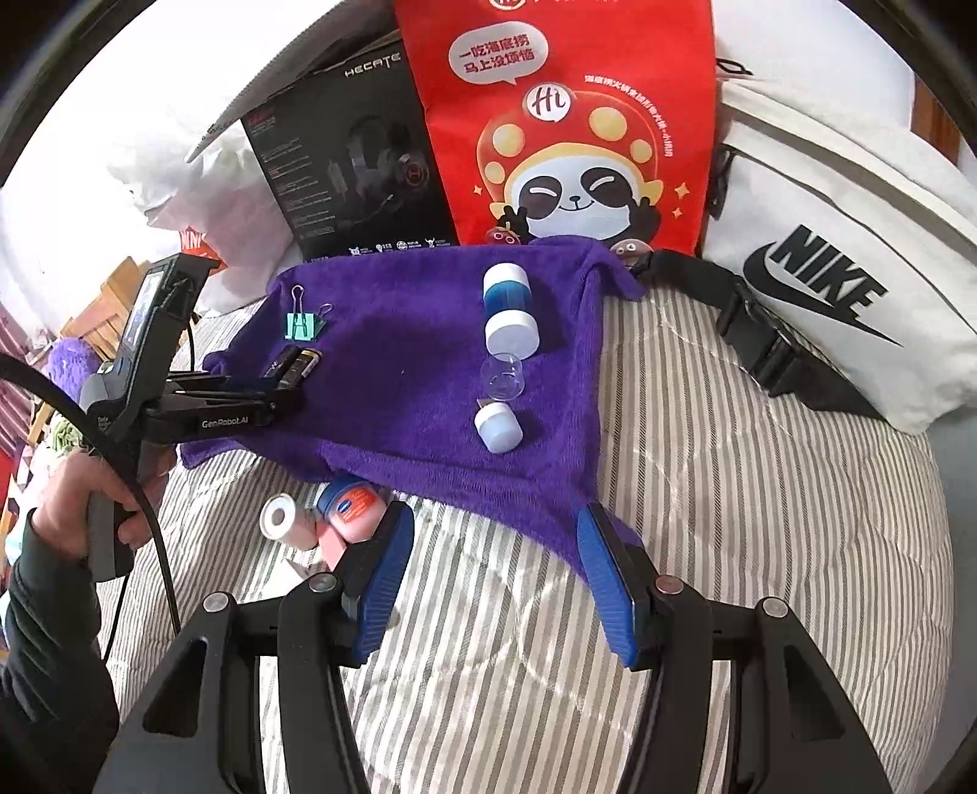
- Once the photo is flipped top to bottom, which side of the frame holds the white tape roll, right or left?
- left
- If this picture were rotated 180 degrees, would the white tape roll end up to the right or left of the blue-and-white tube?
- right
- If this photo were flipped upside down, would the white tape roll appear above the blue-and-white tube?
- yes
